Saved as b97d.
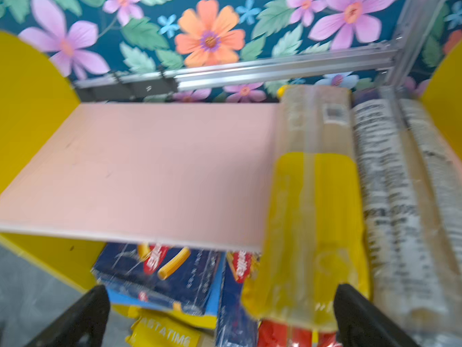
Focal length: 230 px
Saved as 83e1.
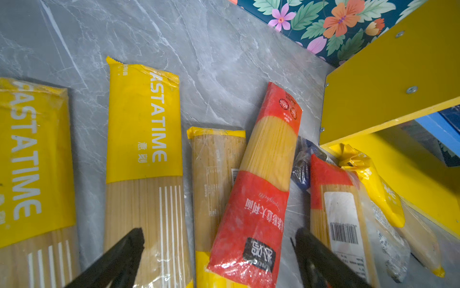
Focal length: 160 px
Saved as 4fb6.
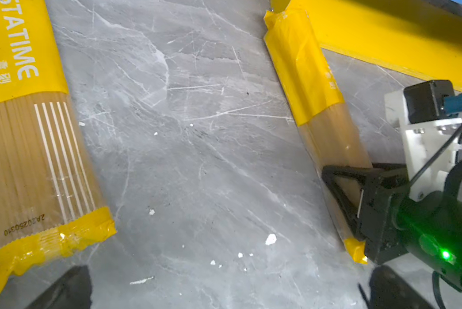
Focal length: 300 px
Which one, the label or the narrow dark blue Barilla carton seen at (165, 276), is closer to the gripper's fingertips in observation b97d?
The label.
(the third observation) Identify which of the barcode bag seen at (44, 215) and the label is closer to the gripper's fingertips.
The barcode bag.
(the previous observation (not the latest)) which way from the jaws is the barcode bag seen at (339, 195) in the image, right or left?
Right.
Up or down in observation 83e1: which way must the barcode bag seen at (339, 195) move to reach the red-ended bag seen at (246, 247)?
Down.
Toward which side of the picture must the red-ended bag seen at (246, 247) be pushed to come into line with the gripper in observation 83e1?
Left.
